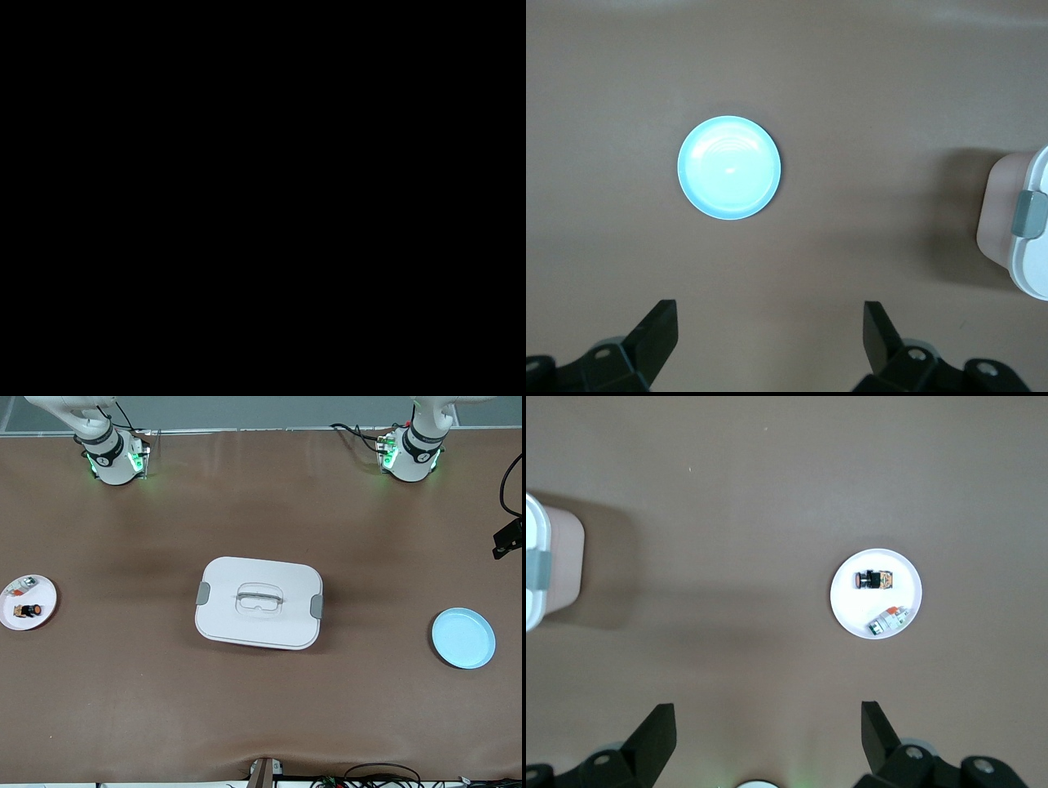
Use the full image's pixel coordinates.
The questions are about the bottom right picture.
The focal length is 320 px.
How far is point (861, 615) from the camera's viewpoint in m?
0.66

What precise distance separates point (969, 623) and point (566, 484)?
2.867ft

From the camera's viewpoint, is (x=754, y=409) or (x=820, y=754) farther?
(x=820, y=754)

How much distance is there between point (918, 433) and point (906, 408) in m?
0.05

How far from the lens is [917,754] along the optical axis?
0.10 metres

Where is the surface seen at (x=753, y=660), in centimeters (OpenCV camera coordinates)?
(-7.7, 14.5, 67.6)

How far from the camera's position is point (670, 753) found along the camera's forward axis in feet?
0.46

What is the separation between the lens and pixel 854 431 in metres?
0.61

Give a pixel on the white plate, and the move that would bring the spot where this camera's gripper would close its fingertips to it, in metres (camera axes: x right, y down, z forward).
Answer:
(843,612), offset (0.122, -0.020, 0.487)

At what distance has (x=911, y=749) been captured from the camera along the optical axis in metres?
0.10

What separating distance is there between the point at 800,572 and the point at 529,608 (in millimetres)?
471

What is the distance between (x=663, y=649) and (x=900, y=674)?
509mm

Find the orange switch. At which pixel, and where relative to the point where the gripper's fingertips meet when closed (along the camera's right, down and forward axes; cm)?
(872, 579), offset (17.7, -8.7, 45.9)

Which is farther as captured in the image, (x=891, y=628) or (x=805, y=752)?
(x=805, y=752)

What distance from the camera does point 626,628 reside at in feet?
2.19

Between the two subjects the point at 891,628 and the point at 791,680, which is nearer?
the point at 891,628

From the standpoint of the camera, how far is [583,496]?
24.80 inches

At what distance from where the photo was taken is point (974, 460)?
61.1 cm

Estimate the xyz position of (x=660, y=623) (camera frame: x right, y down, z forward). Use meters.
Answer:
(-0.273, 0.064, 0.667)
